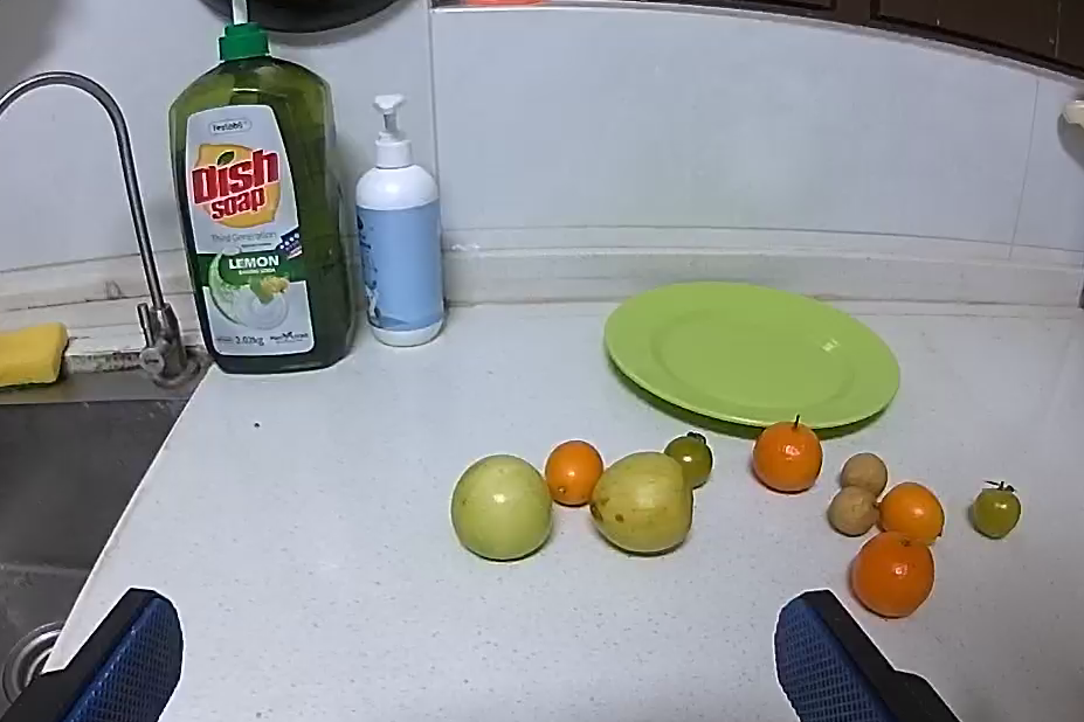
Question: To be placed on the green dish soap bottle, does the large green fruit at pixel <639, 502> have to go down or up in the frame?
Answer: up

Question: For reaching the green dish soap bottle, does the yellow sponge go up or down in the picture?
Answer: up

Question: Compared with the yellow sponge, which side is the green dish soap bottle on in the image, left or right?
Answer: right

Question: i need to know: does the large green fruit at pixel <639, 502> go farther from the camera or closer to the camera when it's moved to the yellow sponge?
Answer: farther

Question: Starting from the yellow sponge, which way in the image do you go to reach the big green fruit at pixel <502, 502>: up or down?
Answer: down

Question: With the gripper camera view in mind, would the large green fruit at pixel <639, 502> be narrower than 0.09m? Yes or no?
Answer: Yes

